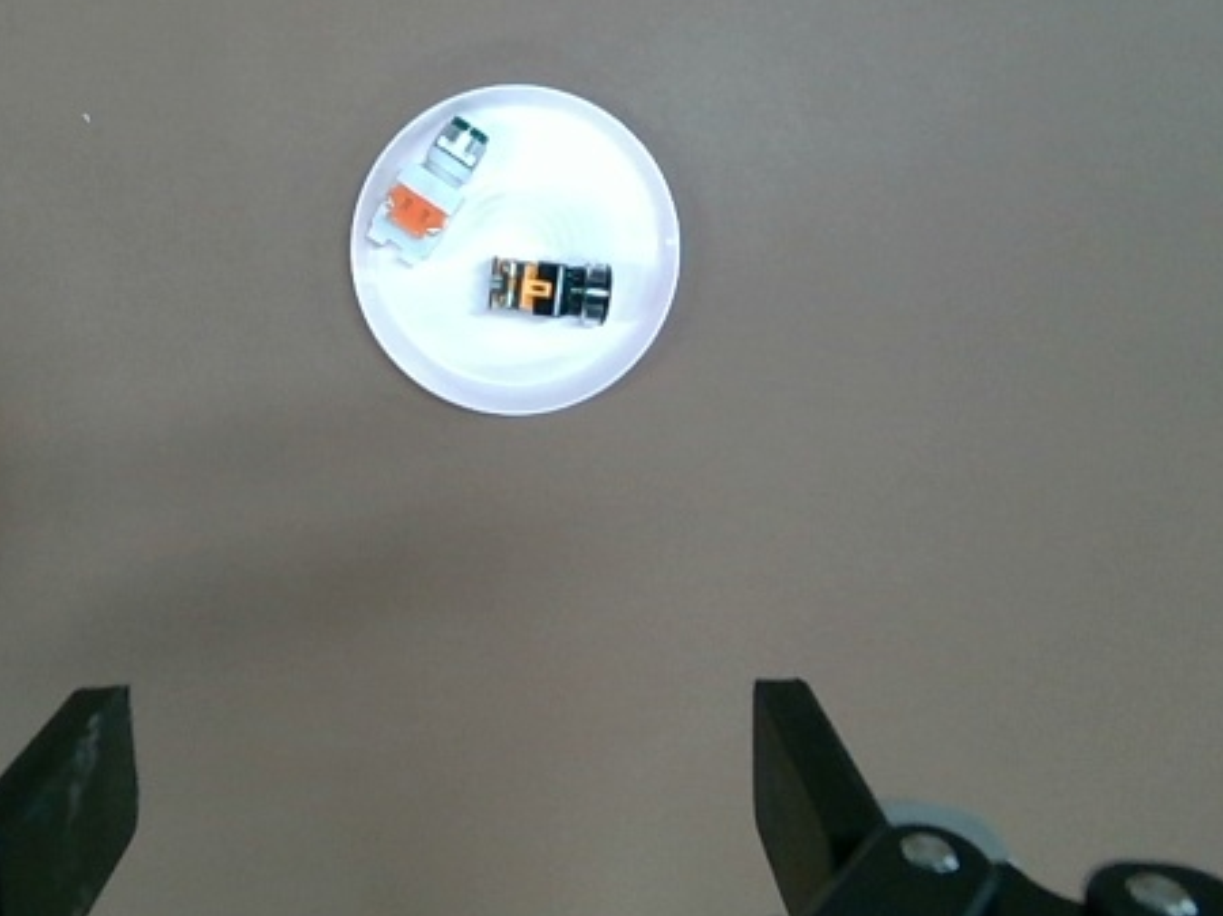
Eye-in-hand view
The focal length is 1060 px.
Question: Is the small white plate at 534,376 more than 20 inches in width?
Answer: no

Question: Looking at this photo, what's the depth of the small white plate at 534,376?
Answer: 23.9 inches

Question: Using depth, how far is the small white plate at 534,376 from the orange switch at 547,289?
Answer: 2.3 inches

